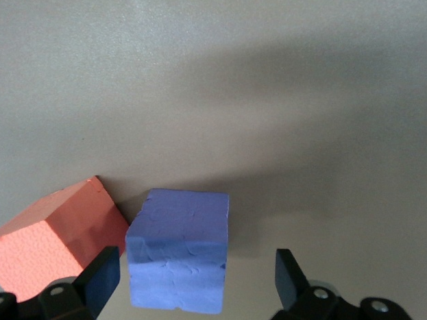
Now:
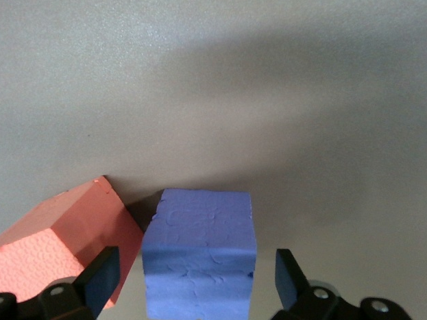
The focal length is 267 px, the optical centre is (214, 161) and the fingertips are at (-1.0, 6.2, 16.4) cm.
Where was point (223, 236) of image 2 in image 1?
[199, 231]
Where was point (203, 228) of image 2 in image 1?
[182, 224]
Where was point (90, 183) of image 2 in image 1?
[83, 183]
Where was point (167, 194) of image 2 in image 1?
[153, 193]
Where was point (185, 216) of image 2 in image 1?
[167, 213]
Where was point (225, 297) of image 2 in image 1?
[201, 287]
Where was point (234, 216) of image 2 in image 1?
[211, 214]
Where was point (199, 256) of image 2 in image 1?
[176, 248]
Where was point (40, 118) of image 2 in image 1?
[39, 122]
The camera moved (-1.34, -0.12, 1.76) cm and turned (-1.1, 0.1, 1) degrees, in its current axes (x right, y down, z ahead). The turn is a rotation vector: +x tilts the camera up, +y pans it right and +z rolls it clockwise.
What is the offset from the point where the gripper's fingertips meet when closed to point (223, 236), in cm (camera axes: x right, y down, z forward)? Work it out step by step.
Same point in image 1: (199, 231)
Lens distortion: small
Without the rotation = (199, 231) rotated by (1.1, -0.1, -1) degrees = (200, 226)
Disparity in x = 200 - 223 = -23 px
Pixels from centre = 200 - 214 = -14 px
Depth = (focal length * move right - pixels from centre * move ahead) / disparity = (267 * (-1.34) - (-14) * 1.76) / (-23) = (-357.78 - (-24.64)) / (-23) = -333.14 / (-23) = 14.5 cm
Right of the camera = (x - centre x) * depth / focal length = (223 - 214) * 14.5 / 267 = 0.5 cm
Down from the camera = (y - centre y) * depth / focal length = (236 - 161) * 14.5 / 267 = 4.1 cm
Offset = (right, down, depth) - fingertips = (0.5, 4.1, 14.5) - (-1.0, 6.2, 16.4) = (1.5, -2.1, -1.9) cm
If I closed now, would that point be between the fingertips? no
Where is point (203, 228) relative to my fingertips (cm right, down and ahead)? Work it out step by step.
Same point in image 1: (182, 224)
Lens distortion: small
Without the rotation = (182, 224) rotated by (1.1, -0.1, -1) degrees = (183, 219)
Disparity in x = 183 - 203 = -20 px
Pixels from centre = 183 - 214 = -31 px
Depth = (focal length * move right - pixels from centre * move ahead) / disparity = (267 * (-1.34) - (-31) * 1.76) / (-20) = (-357.78 - (-54.56)) / (-20) = -303.22 / (-20) = 15.2 cm
Right of the camera = (x - centre x) * depth / focal length = (203 - 214) * 15.2 / 267 = -0.6 cm
Down from the camera = (y - centre y) * depth / focal length = (228 - 161) * 15.2 / 267 = 3.8 cm
Offset = (right, down, depth) - fingertips = (-0.6, 3.8, 15.2) - (-1.0, 6.2, 16.4) = (0.4, -2.4, -1.2) cm
If I closed now, would that point be between the fingertips? no
